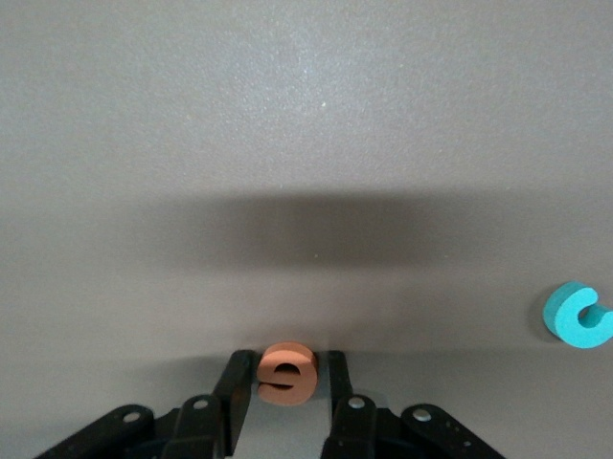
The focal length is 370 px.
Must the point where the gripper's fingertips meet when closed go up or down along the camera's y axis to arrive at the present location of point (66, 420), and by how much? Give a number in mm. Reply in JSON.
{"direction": "down", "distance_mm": 20}

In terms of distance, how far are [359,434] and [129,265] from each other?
10.6 cm

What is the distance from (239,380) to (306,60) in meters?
0.118

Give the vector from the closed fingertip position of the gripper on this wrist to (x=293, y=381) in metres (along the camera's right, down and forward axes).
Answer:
(0.004, -0.003, -0.016)

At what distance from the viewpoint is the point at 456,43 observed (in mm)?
127

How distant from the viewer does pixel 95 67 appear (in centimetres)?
13.2

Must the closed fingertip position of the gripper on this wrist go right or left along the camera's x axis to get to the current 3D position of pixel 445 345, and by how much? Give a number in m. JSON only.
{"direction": "right", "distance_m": 0.066}

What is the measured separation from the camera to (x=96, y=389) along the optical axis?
0.159 metres

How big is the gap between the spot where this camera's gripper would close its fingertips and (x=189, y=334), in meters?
0.046

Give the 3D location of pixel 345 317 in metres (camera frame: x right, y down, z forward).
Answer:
(0.014, 0.034, 0.149)

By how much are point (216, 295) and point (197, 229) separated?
2.8 centimetres

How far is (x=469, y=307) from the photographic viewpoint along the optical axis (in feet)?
0.481

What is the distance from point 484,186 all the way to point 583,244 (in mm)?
45

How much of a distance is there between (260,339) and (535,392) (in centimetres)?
11.7

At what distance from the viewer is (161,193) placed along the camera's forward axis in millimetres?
141

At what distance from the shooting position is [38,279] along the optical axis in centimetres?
14.9

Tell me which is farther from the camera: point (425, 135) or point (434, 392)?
point (434, 392)

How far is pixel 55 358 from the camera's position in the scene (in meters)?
0.156

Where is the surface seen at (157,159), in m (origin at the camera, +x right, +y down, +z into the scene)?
(-0.057, -0.028, 0.138)

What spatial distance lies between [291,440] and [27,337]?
0.120 m

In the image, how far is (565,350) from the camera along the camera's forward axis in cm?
14.9

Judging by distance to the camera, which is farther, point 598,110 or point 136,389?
point 136,389

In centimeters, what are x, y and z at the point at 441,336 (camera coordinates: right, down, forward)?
(5.3, 4.1, 14.9)

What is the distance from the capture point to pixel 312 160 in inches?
5.38
